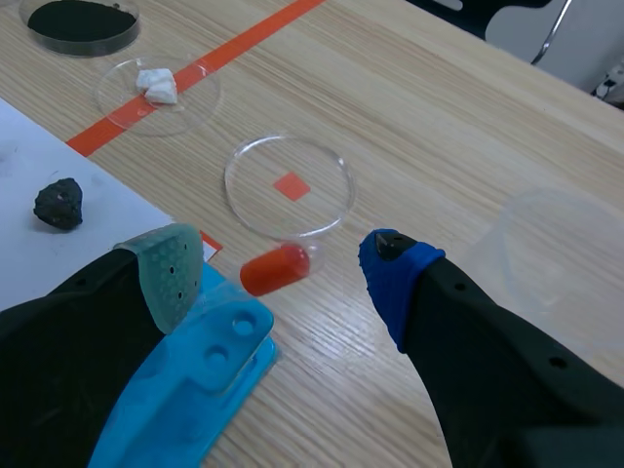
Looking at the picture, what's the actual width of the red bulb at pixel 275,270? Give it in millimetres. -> 12 mm
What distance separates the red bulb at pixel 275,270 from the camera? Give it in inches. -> 4.6 in
